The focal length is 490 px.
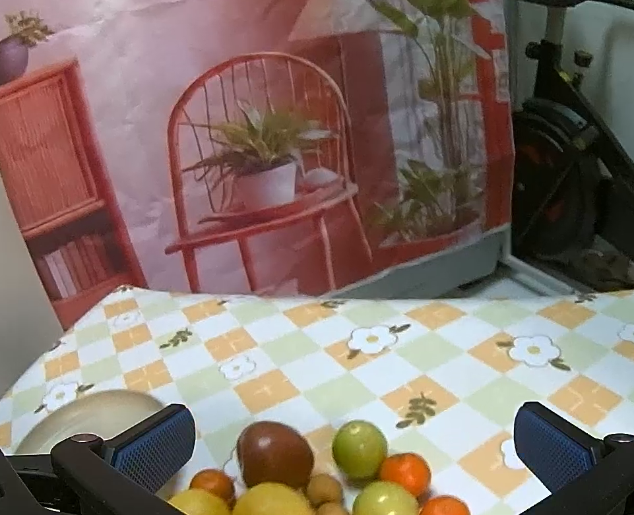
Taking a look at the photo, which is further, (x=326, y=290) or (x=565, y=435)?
(x=326, y=290)

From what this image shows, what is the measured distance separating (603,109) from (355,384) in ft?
4.493

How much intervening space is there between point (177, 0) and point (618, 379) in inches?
37.60

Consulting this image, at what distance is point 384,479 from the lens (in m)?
0.347

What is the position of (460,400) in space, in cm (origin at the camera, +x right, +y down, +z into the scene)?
(13.5, 13.5, 43.9)

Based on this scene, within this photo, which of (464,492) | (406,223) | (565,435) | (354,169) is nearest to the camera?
(565,435)

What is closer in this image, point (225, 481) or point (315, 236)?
point (225, 481)

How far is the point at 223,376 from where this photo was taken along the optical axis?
0.541 metres

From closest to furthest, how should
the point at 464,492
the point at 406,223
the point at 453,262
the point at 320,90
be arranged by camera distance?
the point at 464,492 → the point at 320,90 → the point at 406,223 → the point at 453,262

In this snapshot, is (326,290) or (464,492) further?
(326,290)

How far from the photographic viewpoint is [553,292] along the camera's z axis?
52.58 inches

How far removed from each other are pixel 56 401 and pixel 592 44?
1667 millimetres

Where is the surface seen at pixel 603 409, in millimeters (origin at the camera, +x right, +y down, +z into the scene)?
(260, 136, 379)

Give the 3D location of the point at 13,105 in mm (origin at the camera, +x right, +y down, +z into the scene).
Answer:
(-581, -296, 779)

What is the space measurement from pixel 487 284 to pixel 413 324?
101.1 cm

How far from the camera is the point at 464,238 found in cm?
136.2

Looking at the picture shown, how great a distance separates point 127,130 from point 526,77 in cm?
111.4

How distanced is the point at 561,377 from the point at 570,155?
0.976 m

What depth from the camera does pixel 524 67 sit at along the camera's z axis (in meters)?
1.297

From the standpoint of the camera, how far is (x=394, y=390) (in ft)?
1.539

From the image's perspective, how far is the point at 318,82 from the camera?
3.397 ft

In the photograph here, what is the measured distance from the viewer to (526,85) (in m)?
1.324

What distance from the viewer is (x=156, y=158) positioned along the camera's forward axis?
94.4 centimetres
